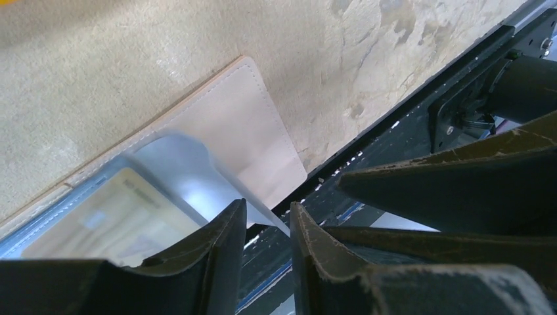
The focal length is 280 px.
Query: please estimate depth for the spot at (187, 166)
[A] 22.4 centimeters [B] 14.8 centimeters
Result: B
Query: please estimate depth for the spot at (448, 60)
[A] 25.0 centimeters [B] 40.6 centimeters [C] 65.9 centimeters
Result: A
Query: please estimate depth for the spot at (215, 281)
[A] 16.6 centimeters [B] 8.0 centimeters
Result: B
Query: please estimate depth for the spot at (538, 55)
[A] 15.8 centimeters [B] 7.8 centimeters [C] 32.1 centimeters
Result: C
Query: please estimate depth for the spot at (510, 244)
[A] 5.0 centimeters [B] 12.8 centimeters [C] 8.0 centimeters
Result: C
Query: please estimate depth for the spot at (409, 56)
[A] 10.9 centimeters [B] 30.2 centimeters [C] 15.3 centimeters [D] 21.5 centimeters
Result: D
